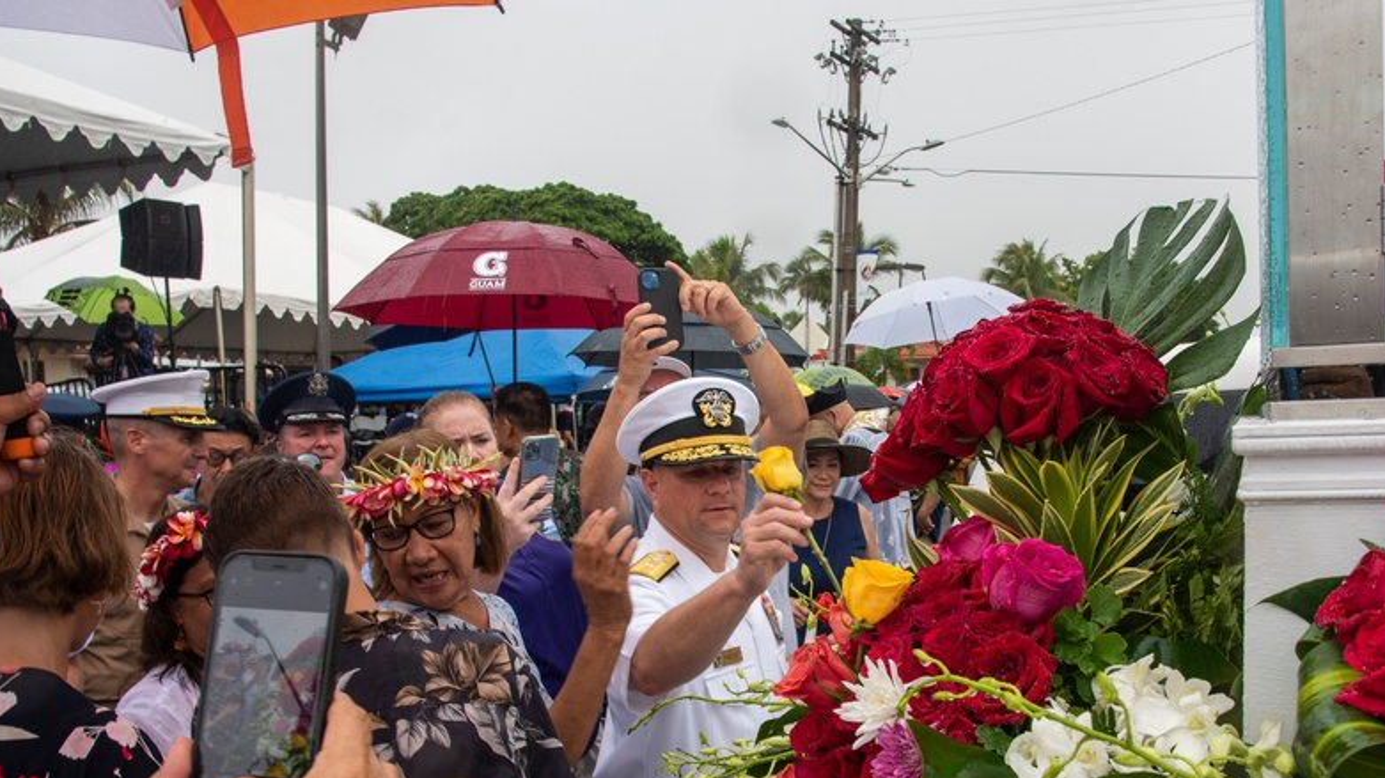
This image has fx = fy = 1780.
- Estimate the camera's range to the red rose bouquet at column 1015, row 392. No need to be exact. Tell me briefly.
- Depth: 3.0 m.
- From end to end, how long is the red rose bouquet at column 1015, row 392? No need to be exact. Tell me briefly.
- I'd put the red rose bouquet at column 1015, row 392 at 0.5 m.
